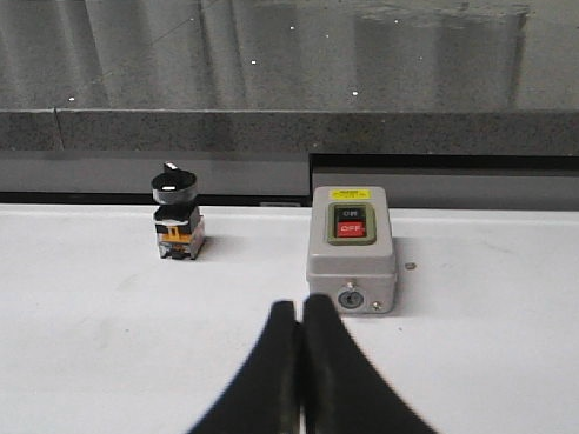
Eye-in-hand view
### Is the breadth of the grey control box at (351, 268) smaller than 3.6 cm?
No.

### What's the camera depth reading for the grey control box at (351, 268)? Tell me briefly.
37.7 cm.

